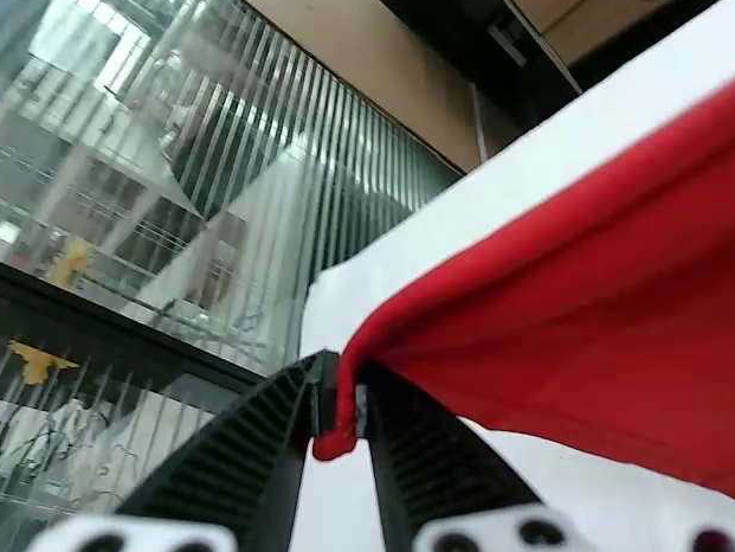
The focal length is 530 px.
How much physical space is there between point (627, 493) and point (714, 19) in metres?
0.390

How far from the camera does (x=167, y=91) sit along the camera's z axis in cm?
105.3

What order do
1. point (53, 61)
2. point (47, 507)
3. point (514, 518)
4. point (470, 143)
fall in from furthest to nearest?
point (470, 143) > point (53, 61) > point (47, 507) > point (514, 518)

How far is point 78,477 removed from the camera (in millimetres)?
603

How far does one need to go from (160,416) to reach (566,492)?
0.506 metres

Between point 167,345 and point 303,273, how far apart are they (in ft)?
1.373

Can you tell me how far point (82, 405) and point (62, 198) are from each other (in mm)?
326

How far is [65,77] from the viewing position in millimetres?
893

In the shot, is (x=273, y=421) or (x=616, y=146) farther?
(x=616, y=146)

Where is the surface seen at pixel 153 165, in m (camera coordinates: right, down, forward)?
(-0.376, -0.194, 0.946)

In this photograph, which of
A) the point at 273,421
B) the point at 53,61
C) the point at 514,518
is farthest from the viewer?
the point at 53,61

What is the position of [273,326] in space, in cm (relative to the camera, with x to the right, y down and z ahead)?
(-16.3, 8.8, 93.3)

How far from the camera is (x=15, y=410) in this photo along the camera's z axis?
58.5cm

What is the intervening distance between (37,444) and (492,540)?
658 millimetres

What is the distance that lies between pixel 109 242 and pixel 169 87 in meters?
0.412

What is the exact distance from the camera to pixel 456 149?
5.578 ft

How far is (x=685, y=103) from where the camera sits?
1.421 feet

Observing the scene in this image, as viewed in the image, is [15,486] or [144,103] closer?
[15,486]

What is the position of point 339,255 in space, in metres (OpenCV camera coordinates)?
(-0.062, -0.045, 1.165)

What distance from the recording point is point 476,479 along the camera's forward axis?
8.6cm

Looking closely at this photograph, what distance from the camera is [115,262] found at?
79.9 centimetres

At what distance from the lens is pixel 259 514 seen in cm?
8.2

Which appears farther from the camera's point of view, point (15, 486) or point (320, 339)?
point (320, 339)
